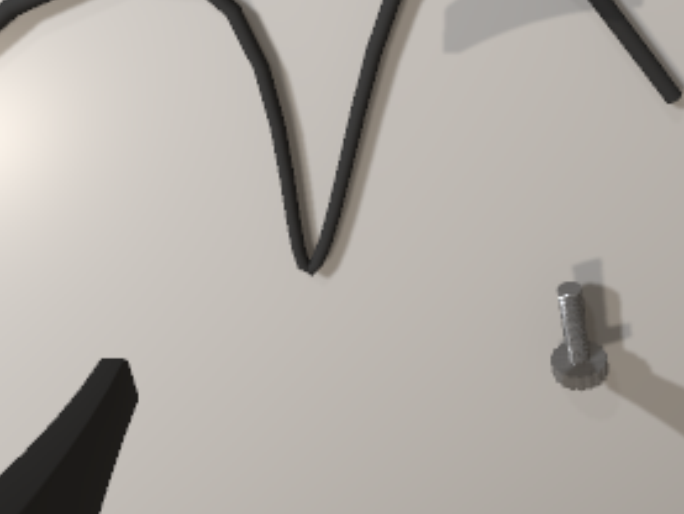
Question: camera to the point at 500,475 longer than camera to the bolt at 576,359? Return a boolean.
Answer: True

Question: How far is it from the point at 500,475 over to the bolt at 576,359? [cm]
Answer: 8.3 cm

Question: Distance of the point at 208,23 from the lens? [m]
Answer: 0.170 m

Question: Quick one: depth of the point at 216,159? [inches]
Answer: 7.6 in

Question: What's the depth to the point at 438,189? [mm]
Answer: 195 mm

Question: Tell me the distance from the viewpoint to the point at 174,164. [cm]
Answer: 19.3 cm

